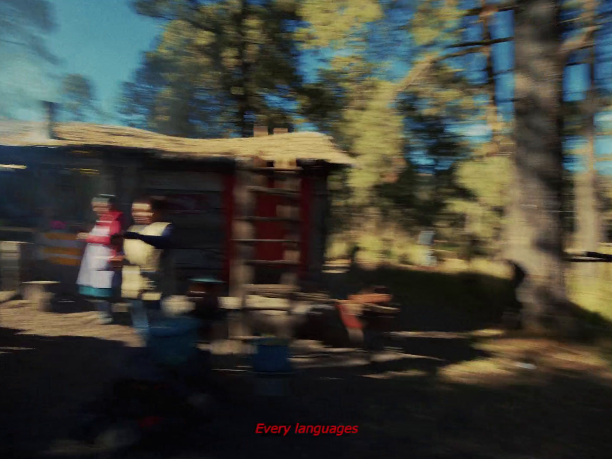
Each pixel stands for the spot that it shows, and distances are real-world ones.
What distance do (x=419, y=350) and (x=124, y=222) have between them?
505 centimetres

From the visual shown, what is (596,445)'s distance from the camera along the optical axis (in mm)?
3997

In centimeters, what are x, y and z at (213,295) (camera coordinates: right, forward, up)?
(-76, 420, -54)

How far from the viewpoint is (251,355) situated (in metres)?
4.87

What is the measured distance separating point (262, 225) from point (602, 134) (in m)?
7.34

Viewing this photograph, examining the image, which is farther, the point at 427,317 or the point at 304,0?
the point at 304,0

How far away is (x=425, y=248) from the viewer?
19.2 m

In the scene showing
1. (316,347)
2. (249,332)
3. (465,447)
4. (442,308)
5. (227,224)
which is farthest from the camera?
(442,308)

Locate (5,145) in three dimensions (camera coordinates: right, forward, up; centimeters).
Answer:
(-460, 790, 128)

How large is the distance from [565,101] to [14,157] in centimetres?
890

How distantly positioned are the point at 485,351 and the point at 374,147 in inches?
217

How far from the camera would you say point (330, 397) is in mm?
4692

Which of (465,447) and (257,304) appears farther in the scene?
(257,304)

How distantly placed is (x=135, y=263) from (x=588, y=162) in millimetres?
12489

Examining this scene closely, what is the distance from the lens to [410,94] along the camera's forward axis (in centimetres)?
1040

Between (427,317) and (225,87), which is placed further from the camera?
(225,87)

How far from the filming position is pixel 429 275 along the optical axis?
1456 centimetres

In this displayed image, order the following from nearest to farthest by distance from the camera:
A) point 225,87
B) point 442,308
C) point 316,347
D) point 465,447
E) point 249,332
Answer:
point 465,447, point 249,332, point 316,347, point 442,308, point 225,87

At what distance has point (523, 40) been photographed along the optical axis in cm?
742

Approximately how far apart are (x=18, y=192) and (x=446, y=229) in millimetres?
10631

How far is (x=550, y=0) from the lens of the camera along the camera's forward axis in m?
7.12

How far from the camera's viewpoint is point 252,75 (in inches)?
758

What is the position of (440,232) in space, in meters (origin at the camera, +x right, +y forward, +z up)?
(3.81, 14.55, -0.08)
